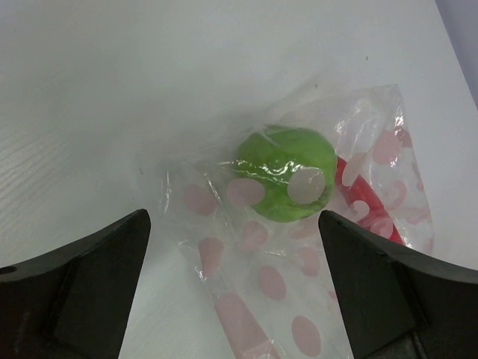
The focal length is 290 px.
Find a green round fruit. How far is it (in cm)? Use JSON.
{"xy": [272, 153], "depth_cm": 19.3}
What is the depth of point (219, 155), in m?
0.239
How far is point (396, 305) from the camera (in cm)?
8.0
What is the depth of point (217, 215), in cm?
23.5
